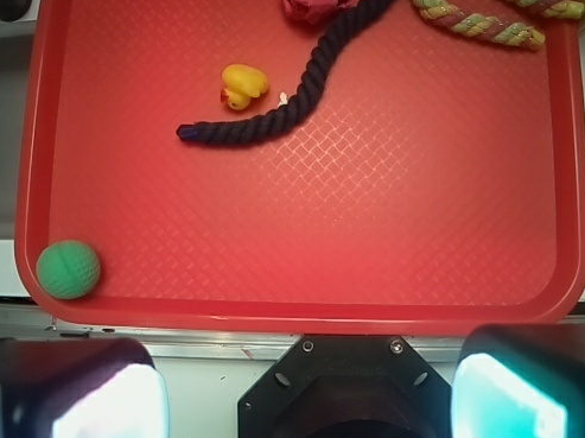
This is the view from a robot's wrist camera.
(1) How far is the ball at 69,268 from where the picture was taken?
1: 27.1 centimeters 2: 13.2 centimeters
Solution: 1
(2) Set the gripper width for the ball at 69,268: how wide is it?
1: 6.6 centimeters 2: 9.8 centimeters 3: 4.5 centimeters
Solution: 3
